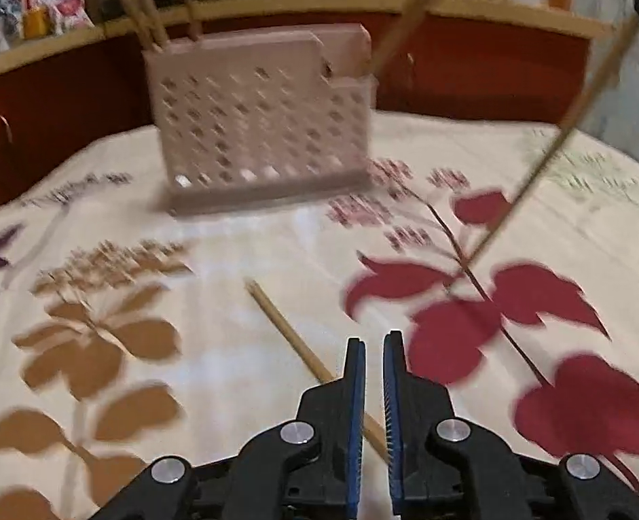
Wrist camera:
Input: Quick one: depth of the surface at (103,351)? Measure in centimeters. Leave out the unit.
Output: 22.8
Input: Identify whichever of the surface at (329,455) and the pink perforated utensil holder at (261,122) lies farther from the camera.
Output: pink perforated utensil holder at (261,122)
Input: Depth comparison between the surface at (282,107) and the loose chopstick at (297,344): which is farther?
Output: surface at (282,107)
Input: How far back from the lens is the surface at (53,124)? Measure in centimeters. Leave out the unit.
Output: 77.3
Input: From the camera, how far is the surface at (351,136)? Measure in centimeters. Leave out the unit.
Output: 34.1
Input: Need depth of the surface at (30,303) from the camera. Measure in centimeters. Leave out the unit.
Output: 26.4
